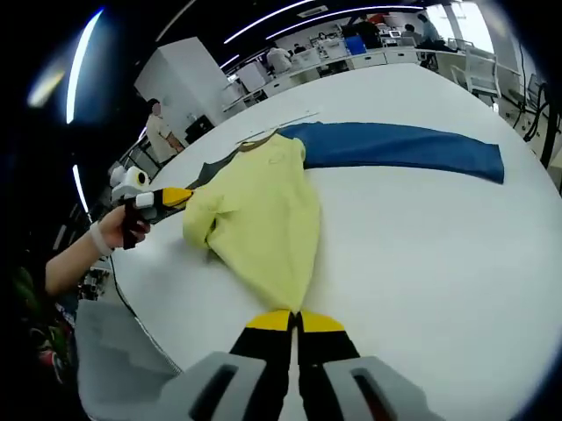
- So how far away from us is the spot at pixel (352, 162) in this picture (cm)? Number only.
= 23.0
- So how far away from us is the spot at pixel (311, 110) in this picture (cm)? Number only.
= 44.2
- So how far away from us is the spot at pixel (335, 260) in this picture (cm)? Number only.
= 16.3
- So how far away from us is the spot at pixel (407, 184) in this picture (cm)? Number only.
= 17.1
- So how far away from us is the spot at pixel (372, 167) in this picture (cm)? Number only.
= 21.0
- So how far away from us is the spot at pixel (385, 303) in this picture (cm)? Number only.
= 12.0
